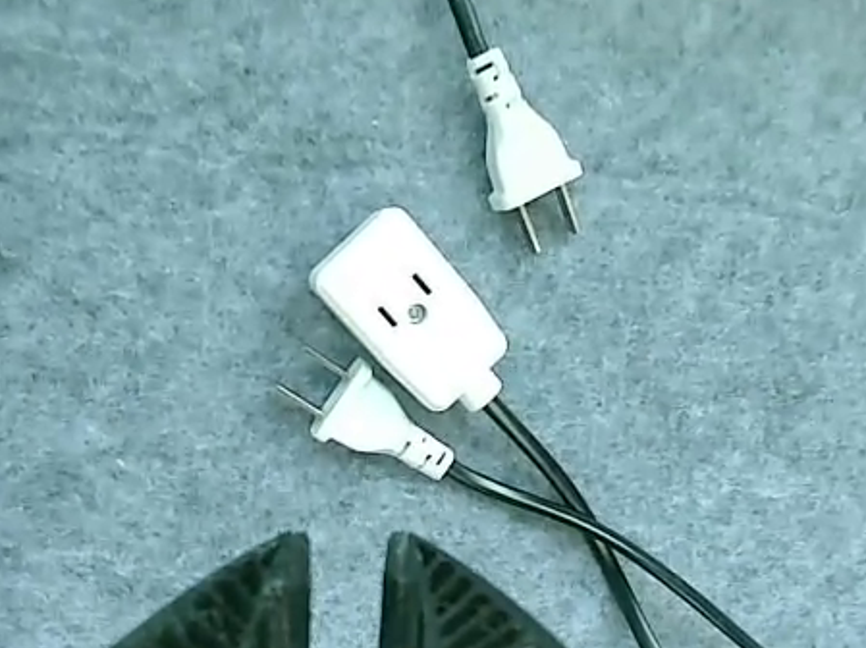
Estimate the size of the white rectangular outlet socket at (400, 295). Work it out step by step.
Real size ≈ 5.7 cm
Opposite edges: (348, 239), (491, 395)
Size in pixels = √((491 − 348)² + (395 − 239)²) = 212 px
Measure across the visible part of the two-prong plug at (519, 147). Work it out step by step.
Real size ≈ 2.0 cm
Opposite edges: (489, 169), (552, 125)
Size in pixels = √((552 − 489)² + (169 − 125)²) = 77 px
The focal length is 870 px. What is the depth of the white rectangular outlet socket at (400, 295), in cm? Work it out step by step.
Distance = focal length × real size ÷ size in pixels = 870 × 5.7 ÷ 212 = 23.4 cm
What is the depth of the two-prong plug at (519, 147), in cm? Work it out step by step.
Distance = focal length × real size ÷ size in pixels = 870 × 2.0 ÷ 77 = 22.6 cm
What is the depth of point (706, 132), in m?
0.246
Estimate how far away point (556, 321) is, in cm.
24.8
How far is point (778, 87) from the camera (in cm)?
24.7
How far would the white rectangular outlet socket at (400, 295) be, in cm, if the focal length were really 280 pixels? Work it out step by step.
Distance = focal length × real size ÷ size in pixels = 280 × 5.7 ÷ 212 = 7.5 cm
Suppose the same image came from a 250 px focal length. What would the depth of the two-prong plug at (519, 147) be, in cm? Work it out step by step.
Distance = focal length × real size ÷ size in pixels = 250 × 2.0 ÷ 77 = 6.5 cm
